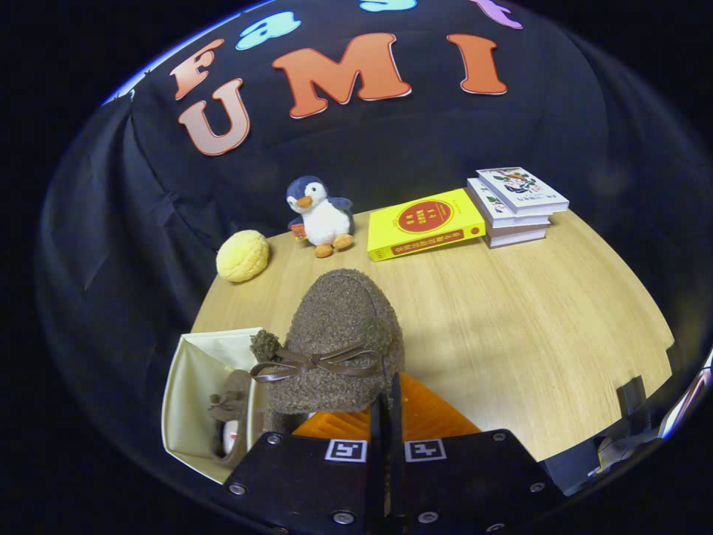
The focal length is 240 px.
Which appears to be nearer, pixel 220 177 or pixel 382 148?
pixel 382 148

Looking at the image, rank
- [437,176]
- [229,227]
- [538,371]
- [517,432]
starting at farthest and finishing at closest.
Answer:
[229,227] > [437,176] > [538,371] > [517,432]

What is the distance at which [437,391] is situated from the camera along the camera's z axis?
0.295m

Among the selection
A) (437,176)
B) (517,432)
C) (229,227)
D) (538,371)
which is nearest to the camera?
(517,432)

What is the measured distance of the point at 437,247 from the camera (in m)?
0.515

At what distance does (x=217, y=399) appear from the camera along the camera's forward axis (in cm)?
29.1

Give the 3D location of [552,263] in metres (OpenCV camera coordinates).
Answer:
(0.392, -0.015, 0.377)

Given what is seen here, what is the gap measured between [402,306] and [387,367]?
0.312 m

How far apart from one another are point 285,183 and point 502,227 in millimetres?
701

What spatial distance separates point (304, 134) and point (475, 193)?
540mm

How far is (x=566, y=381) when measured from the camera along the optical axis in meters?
0.218

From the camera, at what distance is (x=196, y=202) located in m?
0.876

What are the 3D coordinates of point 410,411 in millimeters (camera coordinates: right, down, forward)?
(22, 75, 91)

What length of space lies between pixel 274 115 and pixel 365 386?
0.816 metres

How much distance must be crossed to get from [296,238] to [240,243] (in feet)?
0.522

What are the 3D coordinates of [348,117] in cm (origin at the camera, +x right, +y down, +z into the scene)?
(-3.9, -50.0, 58.0)

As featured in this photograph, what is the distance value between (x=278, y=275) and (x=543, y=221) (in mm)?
662

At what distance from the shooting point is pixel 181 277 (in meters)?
0.898

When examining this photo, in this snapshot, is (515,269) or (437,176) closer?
(515,269)

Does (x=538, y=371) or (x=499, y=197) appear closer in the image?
(x=538, y=371)

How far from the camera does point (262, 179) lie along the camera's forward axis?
2.578 ft

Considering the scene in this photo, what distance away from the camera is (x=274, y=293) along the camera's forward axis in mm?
574

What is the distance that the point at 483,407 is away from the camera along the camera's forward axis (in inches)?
9.93
